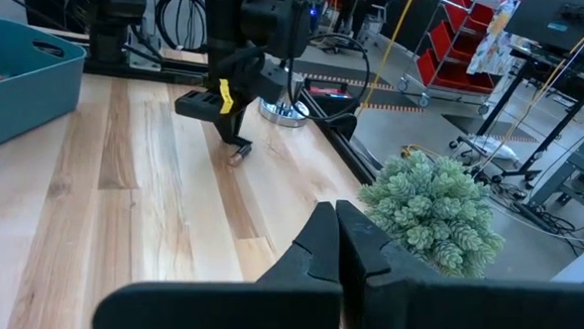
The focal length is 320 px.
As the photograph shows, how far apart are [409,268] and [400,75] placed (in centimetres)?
470.4

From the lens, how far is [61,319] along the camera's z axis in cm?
24.0

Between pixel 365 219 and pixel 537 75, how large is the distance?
3180mm

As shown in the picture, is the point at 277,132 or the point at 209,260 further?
the point at 277,132

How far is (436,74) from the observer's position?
12.272ft

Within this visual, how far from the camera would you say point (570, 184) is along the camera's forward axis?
254.2cm

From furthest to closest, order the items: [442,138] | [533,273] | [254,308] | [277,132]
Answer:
[442,138]
[533,273]
[277,132]
[254,308]

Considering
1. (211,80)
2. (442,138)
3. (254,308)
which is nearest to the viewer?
(254,308)

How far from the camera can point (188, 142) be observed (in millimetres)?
467

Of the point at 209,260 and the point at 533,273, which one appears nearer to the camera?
the point at 209,260

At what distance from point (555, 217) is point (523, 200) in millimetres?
252

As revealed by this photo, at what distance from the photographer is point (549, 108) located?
3411 millimetres

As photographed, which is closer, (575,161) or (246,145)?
(246,145)

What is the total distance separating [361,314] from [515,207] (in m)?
3.046

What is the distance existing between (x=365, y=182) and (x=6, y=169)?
0.450 metres

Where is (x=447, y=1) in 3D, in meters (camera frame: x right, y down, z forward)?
(1.726, -1.812, 3.482)

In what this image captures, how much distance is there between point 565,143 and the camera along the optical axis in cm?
286.6

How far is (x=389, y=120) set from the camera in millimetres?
3215

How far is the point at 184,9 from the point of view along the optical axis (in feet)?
4.340

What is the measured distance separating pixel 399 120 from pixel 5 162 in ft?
10.843

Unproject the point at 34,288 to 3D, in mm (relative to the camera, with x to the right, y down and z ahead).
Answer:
(-202, 97, 252)

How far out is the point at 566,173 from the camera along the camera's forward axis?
2.397 m

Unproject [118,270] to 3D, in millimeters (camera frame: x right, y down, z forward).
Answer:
(-153, 93, 283)
